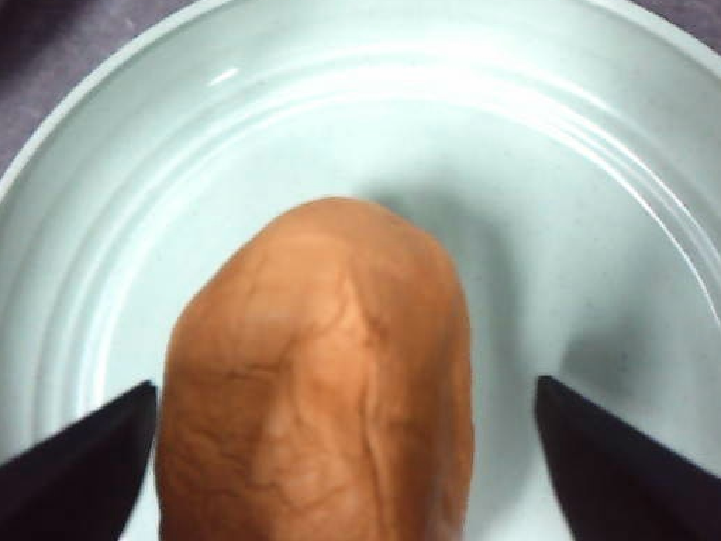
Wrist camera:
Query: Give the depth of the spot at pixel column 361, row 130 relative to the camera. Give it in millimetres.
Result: 153
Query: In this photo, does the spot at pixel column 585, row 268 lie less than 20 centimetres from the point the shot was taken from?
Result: Yep
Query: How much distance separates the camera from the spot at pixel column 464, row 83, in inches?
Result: 5.7
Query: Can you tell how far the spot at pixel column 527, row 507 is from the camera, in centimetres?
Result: 13.9
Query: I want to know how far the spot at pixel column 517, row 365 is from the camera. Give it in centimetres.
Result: 14.2
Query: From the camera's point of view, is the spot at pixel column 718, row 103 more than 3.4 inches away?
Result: Yep
